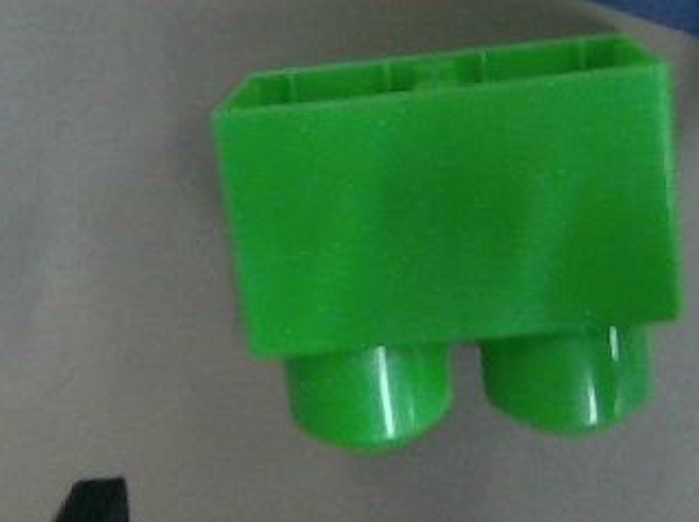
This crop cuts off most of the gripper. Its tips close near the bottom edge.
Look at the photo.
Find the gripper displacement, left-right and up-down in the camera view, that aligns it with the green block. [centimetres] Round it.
0 centimeters left and 5 centimeters up in the tool frame.
